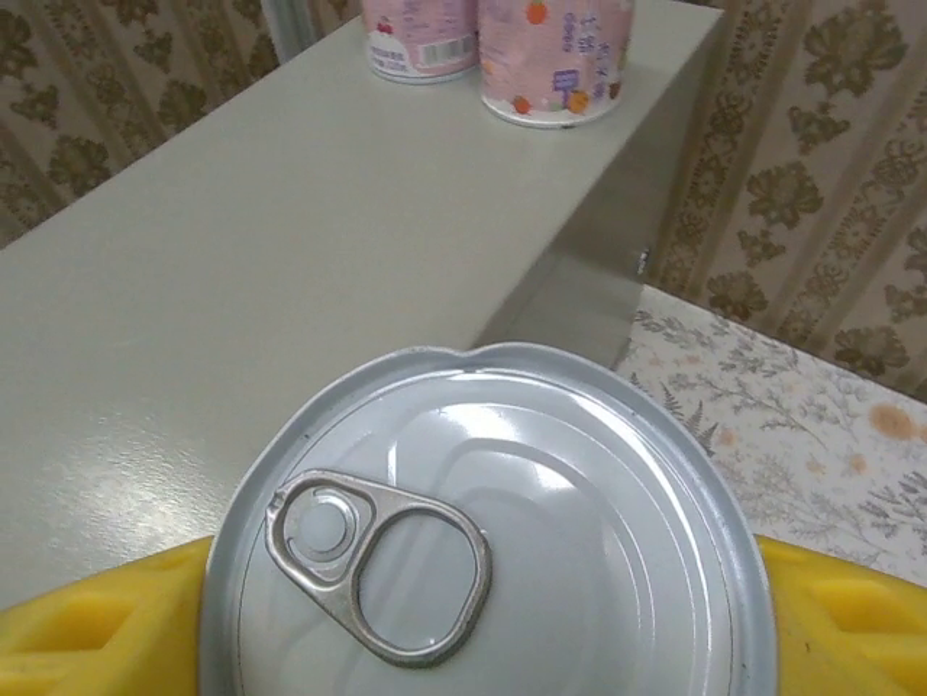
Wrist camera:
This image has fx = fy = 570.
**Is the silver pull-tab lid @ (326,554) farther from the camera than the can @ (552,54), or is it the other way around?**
That would be the can.

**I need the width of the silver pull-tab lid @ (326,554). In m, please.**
I'd say 0.019 metres.

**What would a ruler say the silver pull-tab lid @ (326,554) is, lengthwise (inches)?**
around 1.3 inches

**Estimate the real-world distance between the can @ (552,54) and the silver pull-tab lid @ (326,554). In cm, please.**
Roughly 24.4 centimetres in a straight line.

